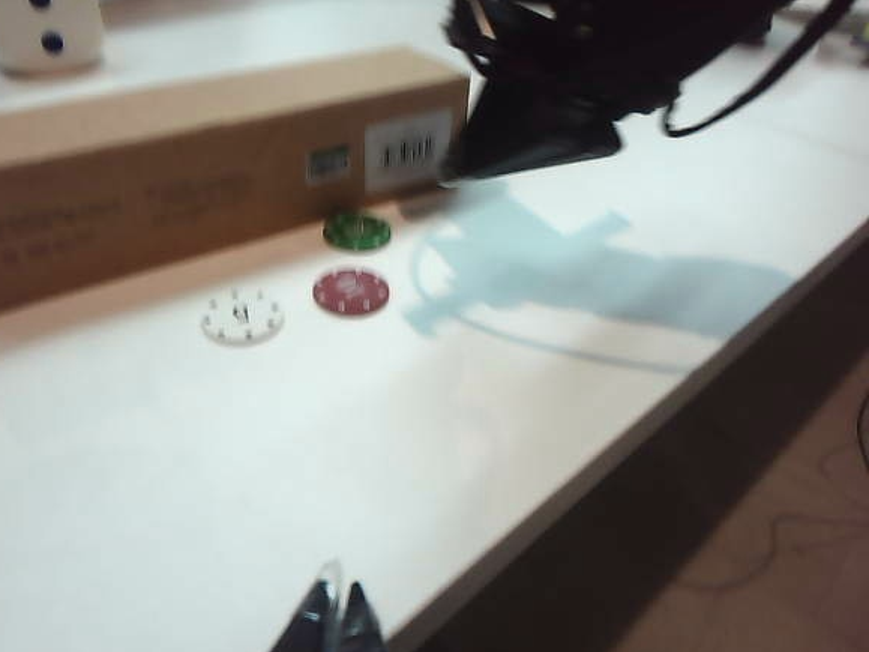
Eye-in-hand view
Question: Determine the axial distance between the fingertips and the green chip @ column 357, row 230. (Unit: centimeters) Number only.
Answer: 30.0

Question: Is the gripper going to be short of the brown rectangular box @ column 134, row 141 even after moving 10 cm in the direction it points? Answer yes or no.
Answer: Yes

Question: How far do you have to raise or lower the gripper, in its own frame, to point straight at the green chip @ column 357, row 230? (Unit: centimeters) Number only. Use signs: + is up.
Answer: -5.4

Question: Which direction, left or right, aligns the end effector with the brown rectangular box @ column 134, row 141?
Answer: left

